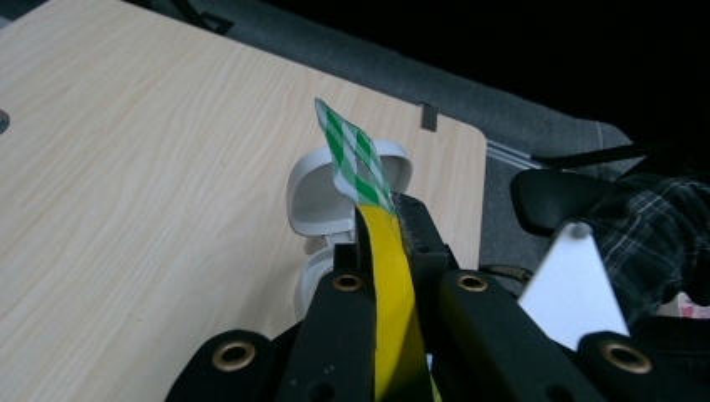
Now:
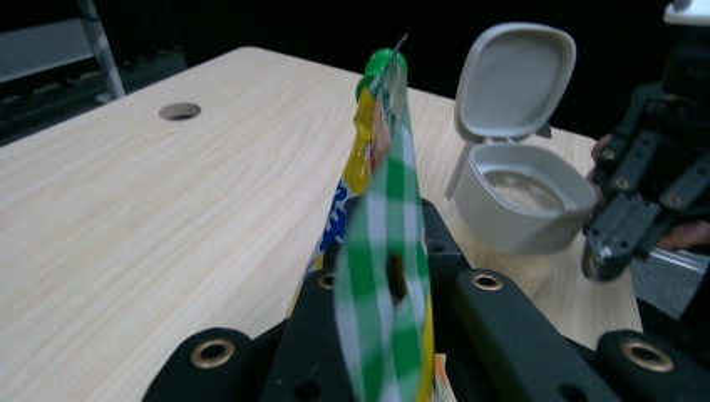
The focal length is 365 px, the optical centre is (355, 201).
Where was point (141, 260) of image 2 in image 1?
out of view
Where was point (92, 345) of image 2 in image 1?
out of view
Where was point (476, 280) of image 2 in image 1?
on the gripper
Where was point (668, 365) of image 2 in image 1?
on the gripper
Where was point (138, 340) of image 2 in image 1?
out of view
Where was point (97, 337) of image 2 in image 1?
out of view
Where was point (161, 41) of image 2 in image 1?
out of view
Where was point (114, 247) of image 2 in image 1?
out of view
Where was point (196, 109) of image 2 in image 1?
[5, 118]
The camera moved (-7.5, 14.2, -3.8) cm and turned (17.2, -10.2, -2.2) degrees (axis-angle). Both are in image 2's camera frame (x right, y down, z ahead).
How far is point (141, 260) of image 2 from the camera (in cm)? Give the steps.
Same point in image 1: out of view, so can't triangulate
Depth by eye ≈ 28.1 cm
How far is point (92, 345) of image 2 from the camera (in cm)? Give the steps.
Same point in image 1: out of view, so can't triangulate
Depth by eye ≈ 22.8 cm
